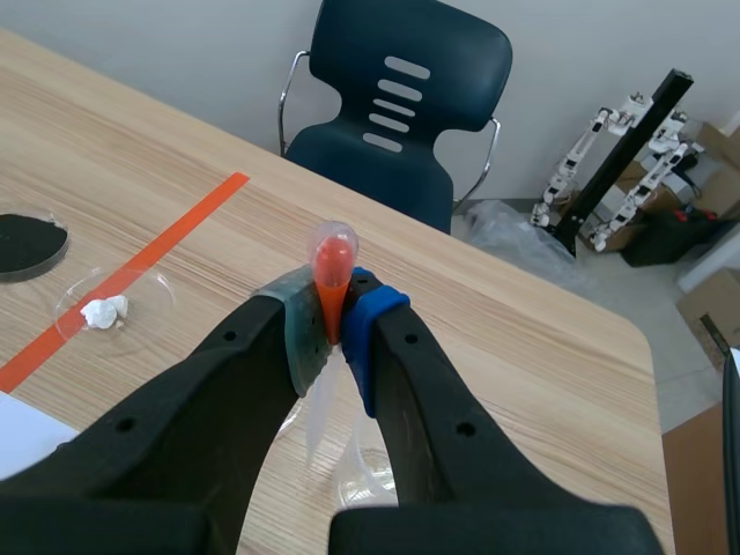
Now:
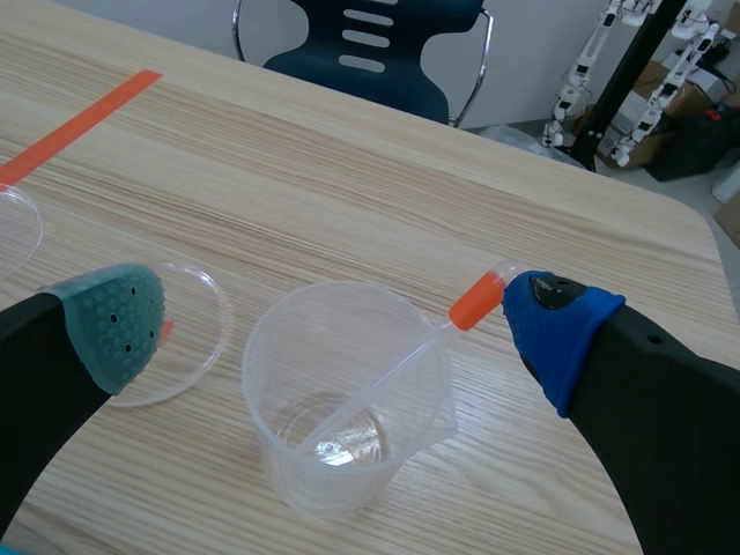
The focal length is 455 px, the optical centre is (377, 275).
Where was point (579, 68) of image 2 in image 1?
[568, 162]
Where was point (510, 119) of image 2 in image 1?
[504, 195]
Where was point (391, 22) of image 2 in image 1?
[413, 114]
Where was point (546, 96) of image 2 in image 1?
[538, 180]
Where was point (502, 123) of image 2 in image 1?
[496, 198]
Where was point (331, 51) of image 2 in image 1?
[357, 128]
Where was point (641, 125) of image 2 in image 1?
[618, 217]
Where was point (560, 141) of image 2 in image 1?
[546, 222]
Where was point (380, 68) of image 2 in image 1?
[398, 148]
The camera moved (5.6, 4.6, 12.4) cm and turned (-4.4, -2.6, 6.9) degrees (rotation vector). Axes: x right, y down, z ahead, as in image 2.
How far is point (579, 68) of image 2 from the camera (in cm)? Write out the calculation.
Match in image 1: (568, 162)
Lens distortion: small
With the camera's turn undone = (568, 162) rotated by (4.4, 2.6, -6.9) degrees = (580, 97)
Parallax in y = 97 - 68 = 29 px
Pixels from centre = 97 - 275 = -178 px
Depth = (focal length * move down - pixels from centre * move ahead) / parallax = (455 * 4.6 - (-178) * 12.4) / 29 = (2093 - (-2207.2)) / 29 = 4300.2 / 29 = 148.3 cm
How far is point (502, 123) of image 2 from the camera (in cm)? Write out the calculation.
Match in image 1: (496, 198)
Lens distortion: small
With the camera's turn undone = (496, 198) rotated by (4.4, 2.6, -6.9) degrees = (508, 145)
Parallax in y = 145 - 123 = 22 px
Pixels from centre = 145 - 275 = -130 px
Depth = (focal length * move down - pixels from centre * move ahead) / parallax = (455 * 4.6 - (-130) * 12.4) / 22 = (2093 - (-1612)) / 22 = 3705 / 22 = 168.4 cm
